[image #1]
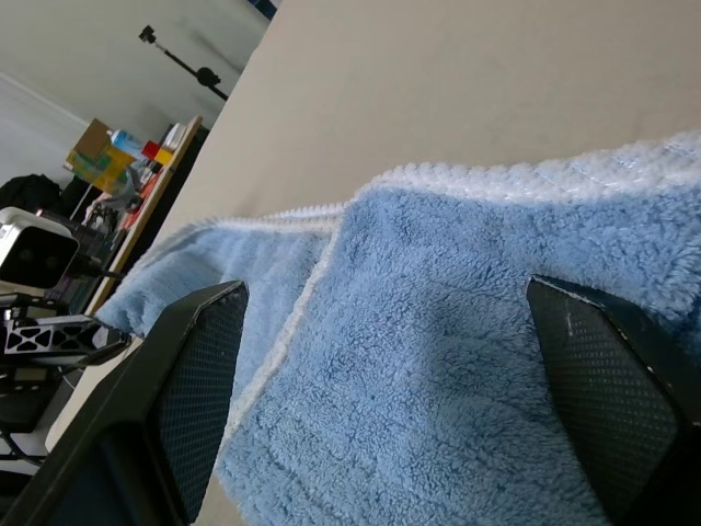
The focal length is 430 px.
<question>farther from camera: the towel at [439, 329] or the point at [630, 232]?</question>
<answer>the towel at [439, 329]</answer>
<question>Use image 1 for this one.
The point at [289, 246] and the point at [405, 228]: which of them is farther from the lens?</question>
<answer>the point at [289, 246]</answer>
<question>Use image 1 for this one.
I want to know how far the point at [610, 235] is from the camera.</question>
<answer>8.7 centimetres</answer>
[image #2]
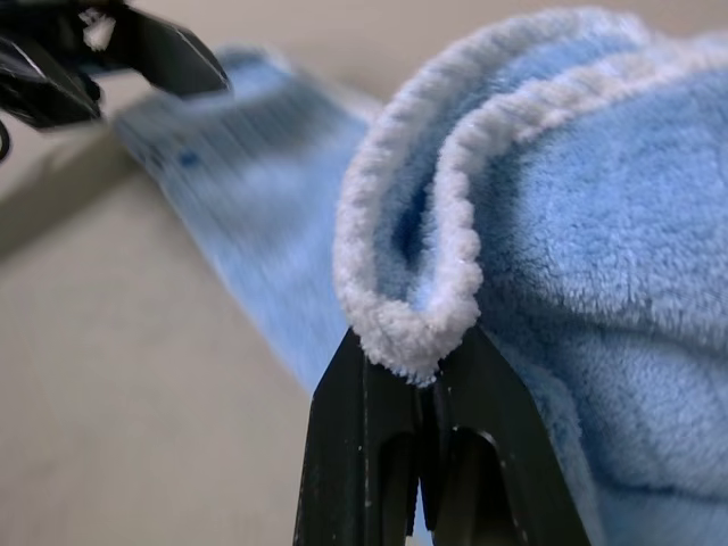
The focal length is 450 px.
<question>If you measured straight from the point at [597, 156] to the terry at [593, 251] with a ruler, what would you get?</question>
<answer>1.7 centimetres</answer>
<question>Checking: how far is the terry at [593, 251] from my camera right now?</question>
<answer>7.3 centimetres</answer>
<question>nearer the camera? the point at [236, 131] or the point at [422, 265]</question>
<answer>the point at [422, 265]</answer>
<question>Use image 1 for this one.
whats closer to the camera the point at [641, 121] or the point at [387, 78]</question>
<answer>the point at [641, 121]</answer>
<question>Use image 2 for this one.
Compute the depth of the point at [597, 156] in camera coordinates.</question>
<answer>7.6 centimetres</answer>
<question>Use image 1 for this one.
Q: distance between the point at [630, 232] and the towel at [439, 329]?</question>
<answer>4.5 centimetres</answer>
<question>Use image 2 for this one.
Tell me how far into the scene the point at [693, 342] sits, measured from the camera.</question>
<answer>7.1 centimetres</answer>
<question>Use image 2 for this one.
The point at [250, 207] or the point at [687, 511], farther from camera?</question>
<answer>the point at [250, 207]</answer>
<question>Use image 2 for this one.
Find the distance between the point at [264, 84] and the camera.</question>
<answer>26.2 centimetres</answer>
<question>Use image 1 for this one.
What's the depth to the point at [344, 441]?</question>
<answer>10.6 centimetres</answer>
